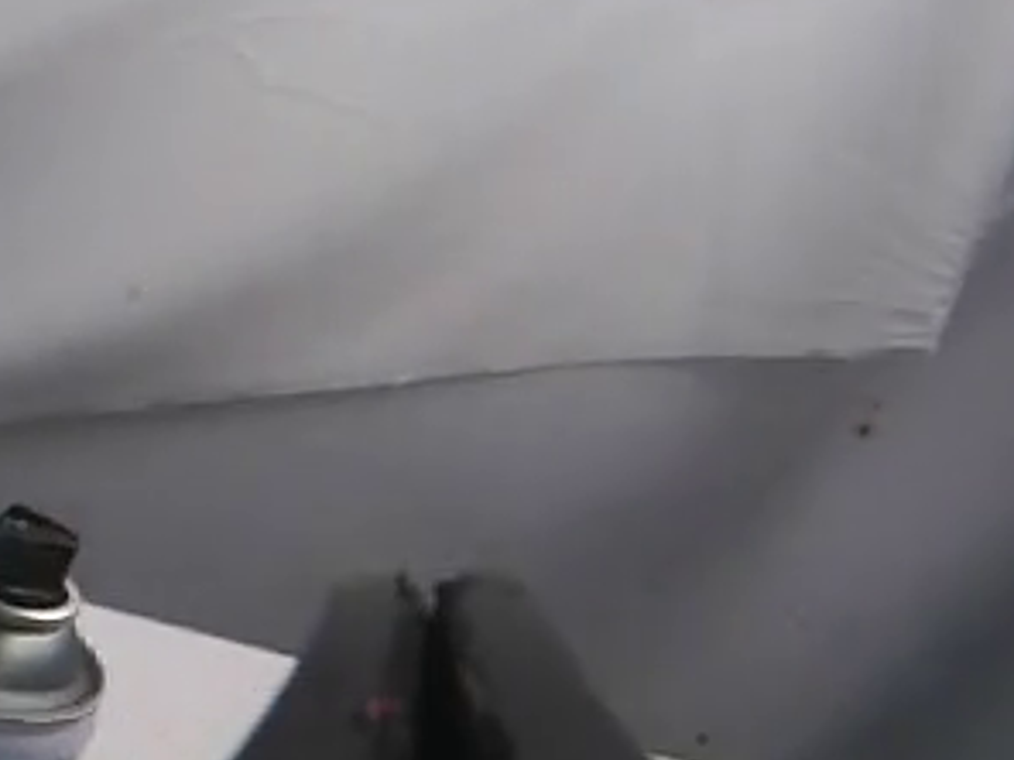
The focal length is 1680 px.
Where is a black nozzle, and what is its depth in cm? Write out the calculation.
Position in the image: (22, 559)
Opposite edges: (3, 599), (45, 517)
Span in pixels = √((45 − 3)² + (599 − 517)²) = 92 px
Real span ≈ 2.0 cm
Depth = focal length × real span ÷ span in pixels = 1680 × 2.0 ÷ 92 = 36.5 cm
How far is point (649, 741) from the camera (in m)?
1.177
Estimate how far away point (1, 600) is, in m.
0.363
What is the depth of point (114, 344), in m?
0.951
